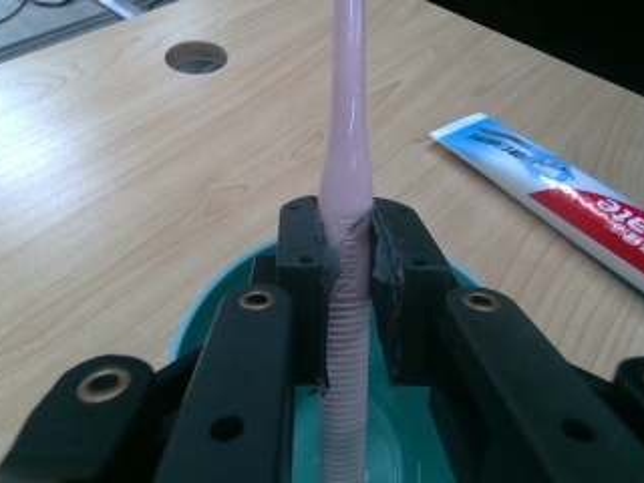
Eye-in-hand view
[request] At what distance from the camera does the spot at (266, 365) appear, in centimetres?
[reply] 6.1 cm
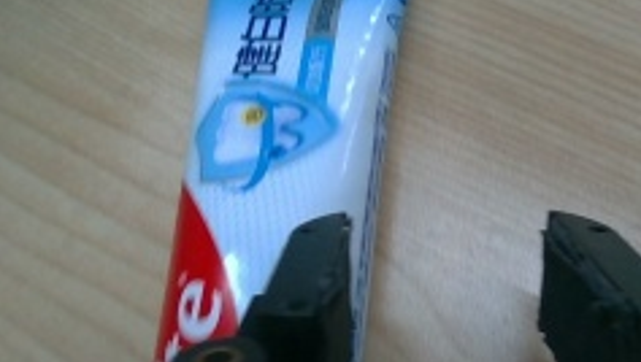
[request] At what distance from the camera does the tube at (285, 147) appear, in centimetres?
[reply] 12.8 cm
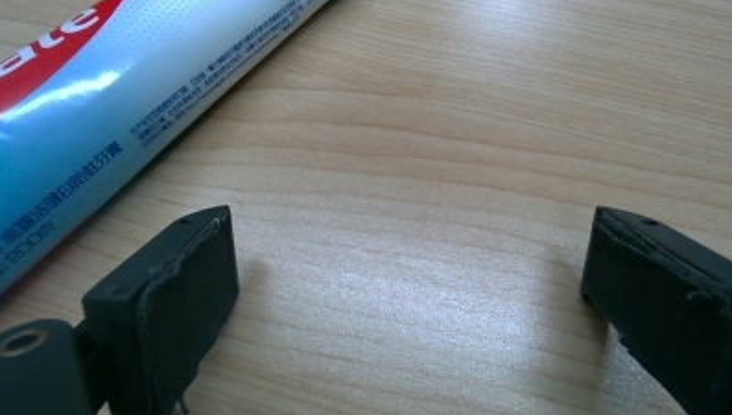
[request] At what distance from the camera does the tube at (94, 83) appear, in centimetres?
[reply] 9.7 cm
